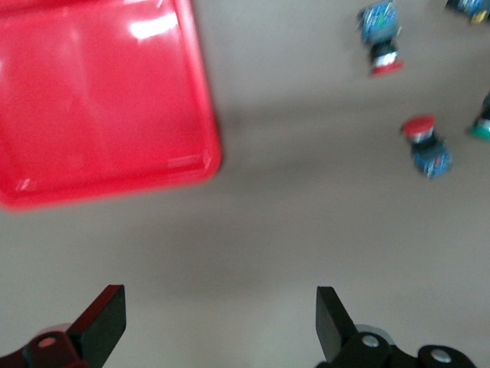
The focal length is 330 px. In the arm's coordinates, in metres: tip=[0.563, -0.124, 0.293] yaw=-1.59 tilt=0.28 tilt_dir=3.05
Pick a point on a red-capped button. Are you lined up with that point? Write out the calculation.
Red-capped button: at (419, 125)
Spot straight below the gripper: (238, 136)
Offset right in the picture ≈ 0.235 m
Offset up in the picture ≈ 0.019 m
Picture right, in the arm's axes = (cos(yaw), sin(yaw)) = (cos(-1.59), sin(-1.59)) = (-0.019, -1.000)
Picture up, in the arm's axes = (-sin(yaw), cos(yaw)) = (1.000, -0.019)
Move = offset right × picture right + offset up × picture up = 0.235 × (-0.019, -1.000) + 0.019 × (1.000, -0.019) = (0.015, -0.235) m
Target = tip + move = (0.563, -0.124) + (0.015, -0.235) = (0.578, -0.359) m
Distance to move = √(0.015² + (-0.235)²) = 0.235 m
Lined up (within 0.02 m)? 0.235 ≥ 0.02, so no
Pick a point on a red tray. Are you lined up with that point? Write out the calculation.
Red tray: at (91, 107)
Spot straight below the gripper: (238, 136)
Offset right in the picture ≈ -0.197 m
Offset up in the picture ≈ 0.043 m
Picture right, in the arm's axes = (cos(yaw), sin(yaw)) = (cos(-1.59), sin(-1.59)) = (-0.019, -1.000)
Picture up, in the arm's axes = (-sin(yaw), cos(yaw)) = (1.000, -0.019)
Move = offset right × picture right + offset up × picture up = -0.197 × (-0.019, -1.000) + 0.043 × (1.000, -0.019) = (0.047, 0.196) m
Target = tip + move = (0.563, -0.124) + (0.047, 0.196) = (0.610, 0.072) m
Distance to move = √(0.047² + 0.196²) = 0.202 m
Lined up (within 0.02 m)? 0.202 ≥ 0.02, so no
